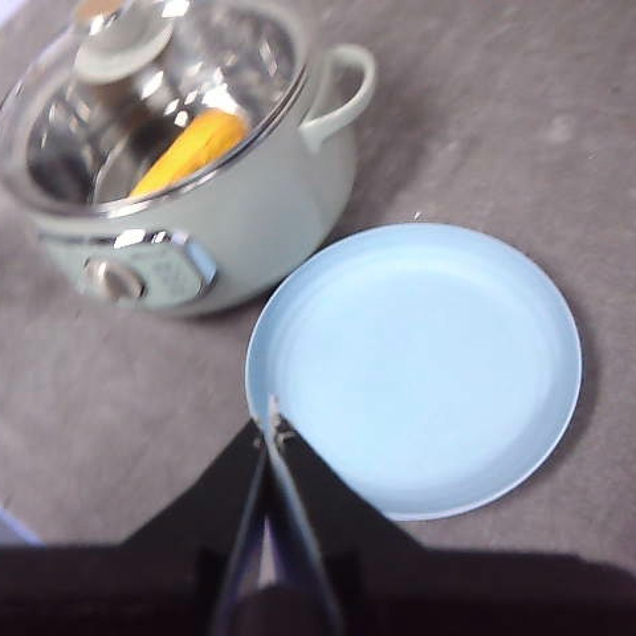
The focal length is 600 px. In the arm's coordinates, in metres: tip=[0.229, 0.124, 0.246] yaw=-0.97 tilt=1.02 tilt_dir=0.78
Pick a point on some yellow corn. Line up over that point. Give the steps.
Yellow corn: pixel (215, 131)
Going straight down, the gripper lands at: (382, 615)
Offset right in the image ≈ -0.081 m
Offset up in the image ≈ 0.314 m
Image right, in the arm's axes = (cos(yaw), sin(yaw)) = (cos(-0.97), sin(-0.97)) = (0.565, -0.825)
Image up, in the arm's axes = (-sin(yaw), cos(yaw)) = (0.825, 0.565)
Move = offset right * image right + offset up * image up = -0.081 * (0.565, -0.825) + 0.314 * (0.825, 0.565) = (0.213, 0.244) m
New position = tip + move = (0.229, 0.124) + (0.213, 0.244) = (0.442, 0.368) m
Length of the move = sqrt(0.213^2 + 0.244^2) = 0.324 m
Lined up to begin with (within 0.02 m)? 0.324 >= 0.02, so no
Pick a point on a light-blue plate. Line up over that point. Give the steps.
Light-blue plate: pixel (415, 350)
Going straight down, the gripper lands at: (382, 615)
Offset right in the image ≈ 0.038 m
Offset up in the image ≈ 0.151 m
Image right, in the arm's axes = (cos(yaw), sin(yaw)) = (cos(-0.97), sin(-0.97)) = (0.565, -0.825)
Image up, in the arm's axes = (-sin(yaw), cos(yaw)) = (0.825, 0.565)
Move = offset right * image right + offset up * image up = 0.038 * (0.565, -0.825) + 0.151 * (0.825, 0.565) = (0.146, 0.054) m
New position = tip + move = (0.229, 0.124) + (0.146, 0.054) = (0.375, 0.178) m
Length of the move = sqrt(0.146^2 + 0.054^2) = 0.156 m
Lined up to begin with (within 0.02 m)? 0.156 >= 0.02, so no
